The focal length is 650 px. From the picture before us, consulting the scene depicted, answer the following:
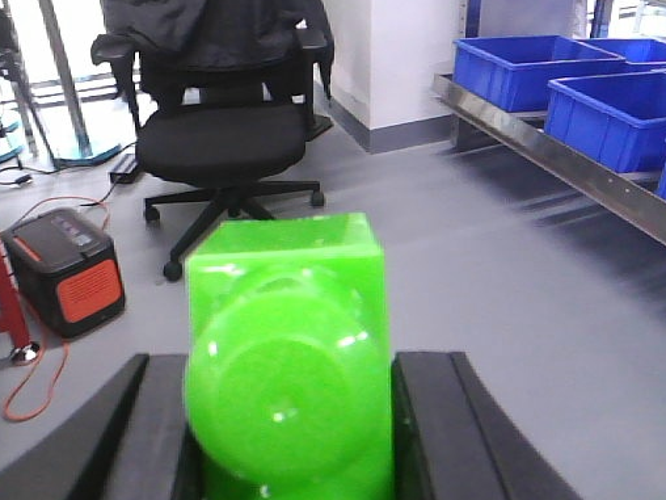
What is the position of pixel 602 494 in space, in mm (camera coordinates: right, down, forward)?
(541, 490, 1394)

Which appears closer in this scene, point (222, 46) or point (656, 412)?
point (656, 412)

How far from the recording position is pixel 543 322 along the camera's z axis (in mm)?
1819

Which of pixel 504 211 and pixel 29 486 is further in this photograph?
pixel 504 211

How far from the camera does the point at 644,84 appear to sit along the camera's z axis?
207.2 cm

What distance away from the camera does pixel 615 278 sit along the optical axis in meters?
1.968

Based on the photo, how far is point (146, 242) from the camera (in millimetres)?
2179

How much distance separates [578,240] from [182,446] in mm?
2188

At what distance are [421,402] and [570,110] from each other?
1940 millimetres

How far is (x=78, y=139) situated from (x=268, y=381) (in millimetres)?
2869

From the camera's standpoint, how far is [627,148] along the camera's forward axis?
1.723m

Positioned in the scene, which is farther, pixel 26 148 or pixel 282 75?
pixel 26 148

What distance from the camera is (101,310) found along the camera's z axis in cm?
180.0

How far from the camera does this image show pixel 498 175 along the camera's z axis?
8.191ft

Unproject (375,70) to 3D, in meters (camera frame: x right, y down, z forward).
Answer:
(0.163, -0.687, 2.460)

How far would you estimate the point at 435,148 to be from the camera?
8.846 ft

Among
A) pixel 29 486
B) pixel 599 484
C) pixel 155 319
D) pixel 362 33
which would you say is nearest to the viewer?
pixel 29 486

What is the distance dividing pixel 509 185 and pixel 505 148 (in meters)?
0.308

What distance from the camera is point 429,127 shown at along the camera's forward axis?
2.676 meters

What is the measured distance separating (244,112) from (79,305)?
0.785 meters

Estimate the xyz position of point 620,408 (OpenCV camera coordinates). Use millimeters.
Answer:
(656, 361, 1573)

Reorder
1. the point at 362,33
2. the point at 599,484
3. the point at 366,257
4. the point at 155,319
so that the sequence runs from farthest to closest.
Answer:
the point at 362,33 → the point at 155,319 → the point at 599,484 → the point at 366,257

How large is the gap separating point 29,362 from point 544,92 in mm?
1737
